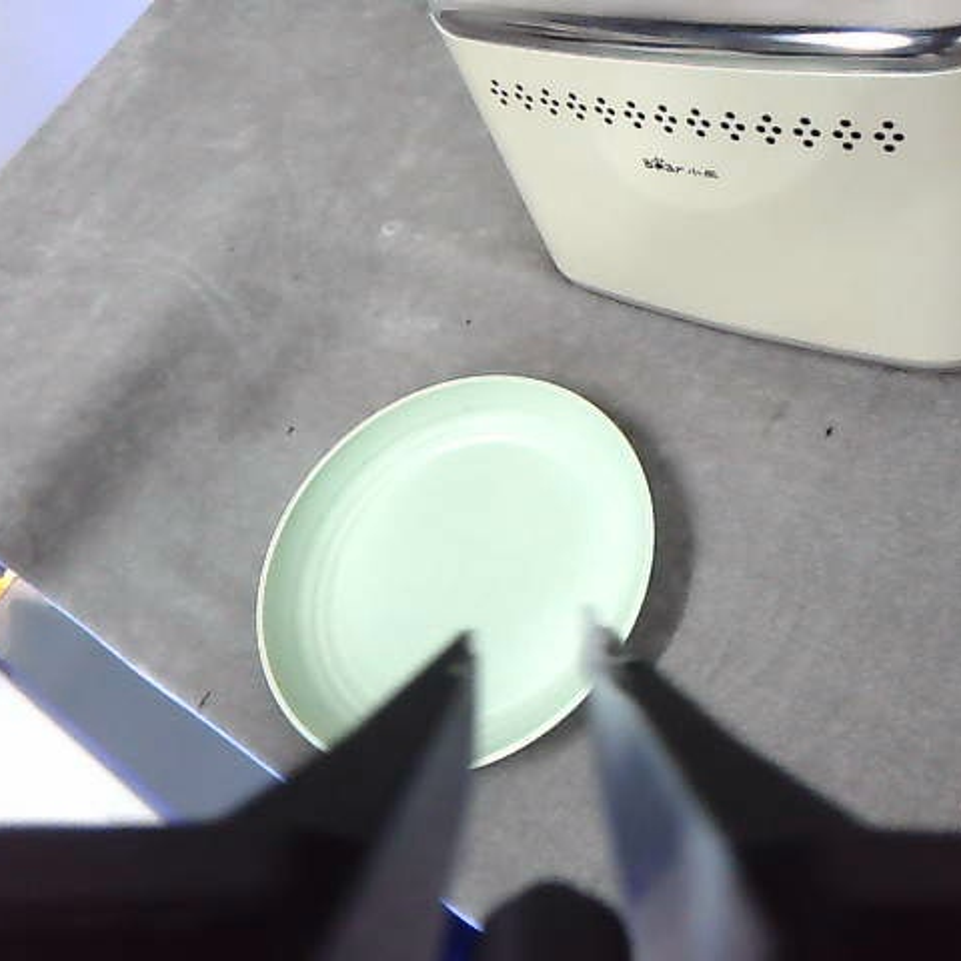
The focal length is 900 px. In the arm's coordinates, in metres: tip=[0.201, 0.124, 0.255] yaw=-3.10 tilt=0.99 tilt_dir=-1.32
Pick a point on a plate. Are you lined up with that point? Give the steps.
Plate: at (485, 505)
Going straight down, the gripper lands at: (735, 908)
Offset right in the picture ≈ -0.100 m
Offset up in the picture ≈ 0.183 m
Picture right, in the arm's axes = (cos(yaw), sin(yaw)) = (cos(-3.10), sin(-3.10)) = (-0.999, -0.042)
Picture up, in the arm's axes = (-sin(yaw), cos(yaw)) = (0.042, -0.999)
Move = offset right × picture right + offset up × picture up = -0.100 × (-0.999, -0.042) + 0.183 × (0.042, -0.999) = (0.108, -0.179) m
New position = tip + move = (0.201, 0.124) + (0.108, -0.179) = (0.309, -0.055) m
Distance to move = √(0.108² + (-0.179)²) = 0.209 m
Lined up (within 0.02 m)? 0.209 ≥ 0.02, so no
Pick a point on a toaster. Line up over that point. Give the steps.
Toaster: at (863, 179)
Going straight down, the gripper lands at: (735, 908)
Offset right in the picture ≈ 0.083 m
Offset up in the picture ≈ 0.203 m
Picture right, in the arm's axes = (cos(yaw), sin(yaw)) = (cos(-3.10), sin(-3.10)) = (-0.999, -0.042)
Picture up, in the arm's axes = (-sin(yaw), cos(yaw)) = (0.042, -0.999)
Move = offset right × picture right + offset up × picture up = 0.083 × (-0.999, -0.042) + 0.203 × (0.042, -0.999) = (-0.074, -0.206) m
New position = tip + move = (0.201, 0.124) + (-0.074, -0.206) = (0.127, -0.082) m
Distance to move = √((-0.074)² + (-0.206)²) = 0.219 m
Already lined up (within 0.02 m)? 0.219 ≥ 0.02, so no
